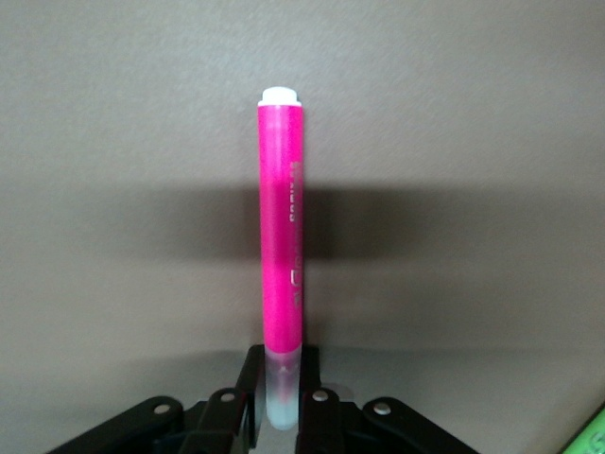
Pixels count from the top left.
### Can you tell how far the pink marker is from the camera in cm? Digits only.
11.1

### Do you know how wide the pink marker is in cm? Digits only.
1.4

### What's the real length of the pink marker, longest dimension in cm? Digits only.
12.6

